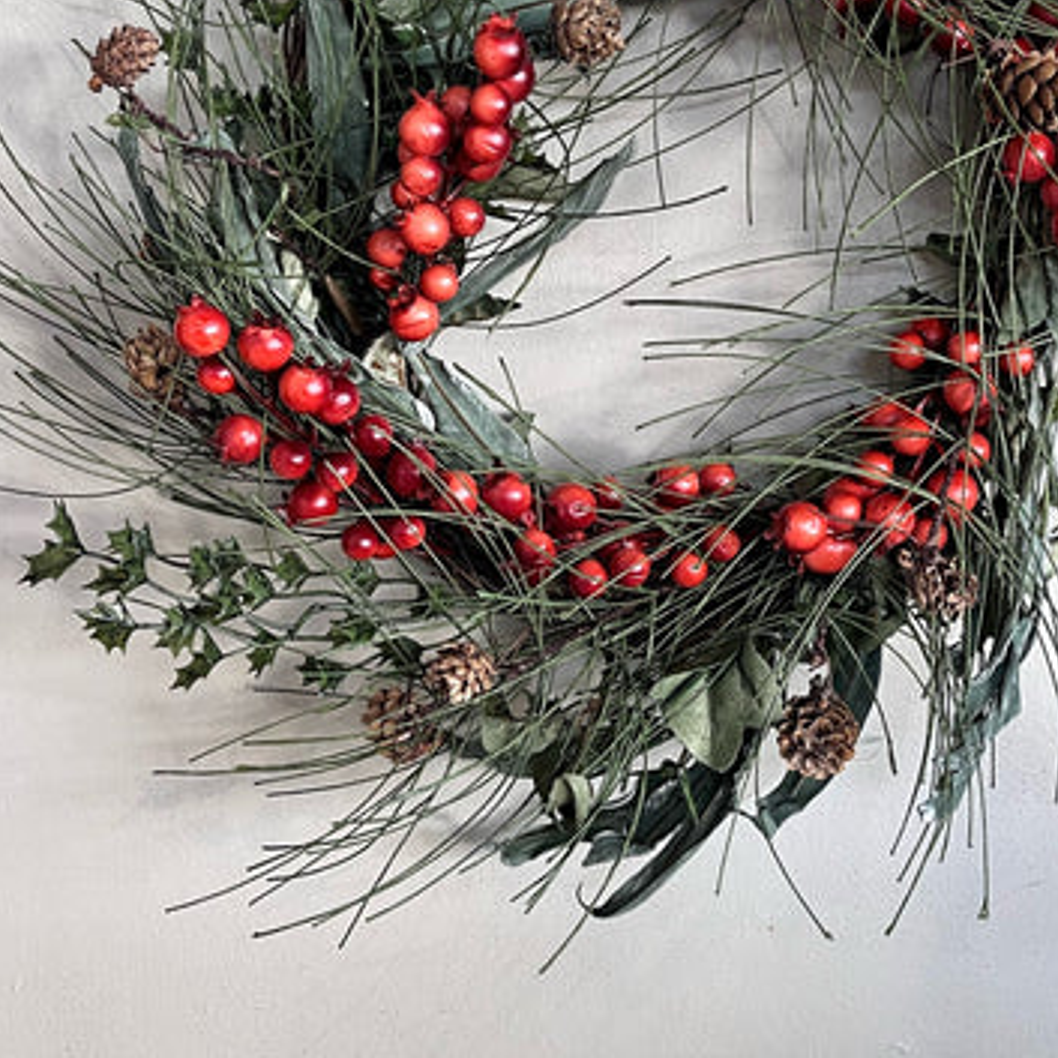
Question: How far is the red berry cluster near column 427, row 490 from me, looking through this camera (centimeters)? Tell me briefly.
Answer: 85.4 cm.

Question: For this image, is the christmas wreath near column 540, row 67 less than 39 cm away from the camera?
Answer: No.

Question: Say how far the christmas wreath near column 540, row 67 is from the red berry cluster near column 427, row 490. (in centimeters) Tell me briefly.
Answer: approx 15.2 cm

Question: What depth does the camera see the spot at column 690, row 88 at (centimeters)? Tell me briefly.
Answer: Somewhere near 92.2 cm.

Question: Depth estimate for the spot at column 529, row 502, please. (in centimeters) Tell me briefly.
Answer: Depth: 86.2 cm.

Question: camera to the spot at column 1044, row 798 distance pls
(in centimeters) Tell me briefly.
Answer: 94.3 cm.

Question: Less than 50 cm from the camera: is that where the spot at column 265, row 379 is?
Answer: No.

